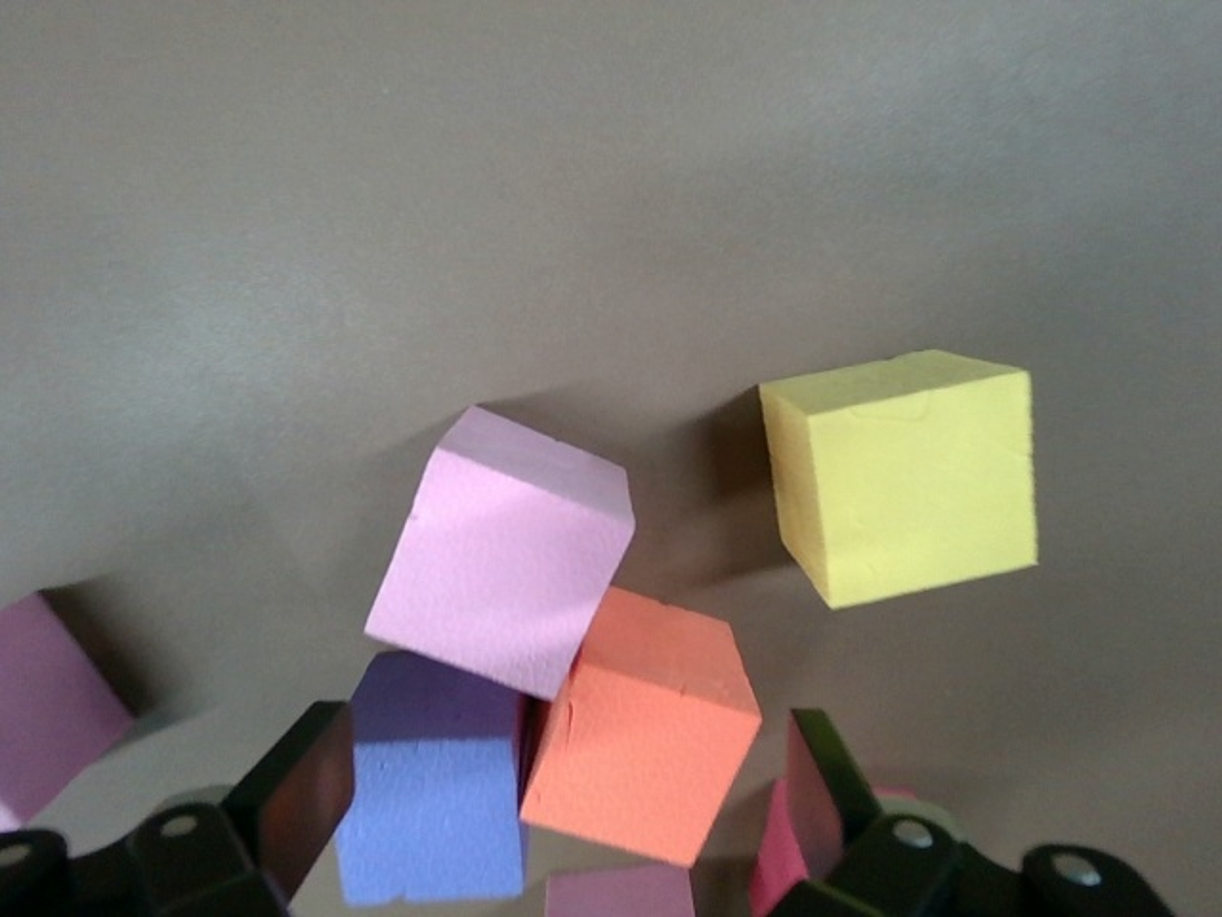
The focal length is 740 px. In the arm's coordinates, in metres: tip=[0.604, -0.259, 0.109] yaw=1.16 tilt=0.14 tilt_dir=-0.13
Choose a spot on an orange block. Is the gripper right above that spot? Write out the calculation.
Orange block: at (642, 726)
Going straight down, the gripper lands at: (574, 641)
Error right in the image ≈ 0.020 m
Error up in the image ≈ -0.031 m
Image right, in the arm's axes = (cos(yaw), sin(yaw)) = (cos(1.16), sin(1.16)) = (0.399, 0.917)
Image up, in the arm's axes = (-sin(yaw), cos(yaw)) = (-0.917, 0.399)
Move = error right · image right + error up · image up = 0.020 · (0.399, 0.917) + (-0.031) · (-0.917, 0.399) = (0.036, 0.006) m
Target = tip + move = (0.604, -0.259) + (0.036, 0.006) = (0.640, -0.253) m
Length of the move = √(0.036² + 0.006²) = 0.036 m
Lined up (within 0.02 m)? 0.036 ≥ 0.02, so no
